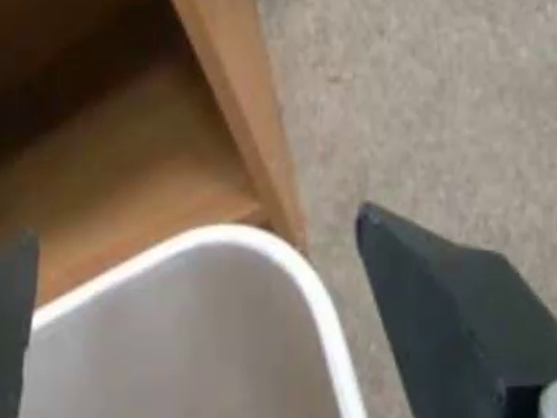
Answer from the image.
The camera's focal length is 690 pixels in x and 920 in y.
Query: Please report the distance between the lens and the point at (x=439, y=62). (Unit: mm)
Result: Roughly 619 millimetres.
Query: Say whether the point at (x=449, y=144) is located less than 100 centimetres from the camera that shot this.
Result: Yes.
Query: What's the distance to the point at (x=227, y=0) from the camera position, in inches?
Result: Roughly 22.4 inches.
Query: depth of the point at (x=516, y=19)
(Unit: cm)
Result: Roughly 61.3 centimetres.
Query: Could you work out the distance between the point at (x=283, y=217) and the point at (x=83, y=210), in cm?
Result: Roughly 19.5 centimetres.
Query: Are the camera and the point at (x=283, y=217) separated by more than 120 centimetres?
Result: No.
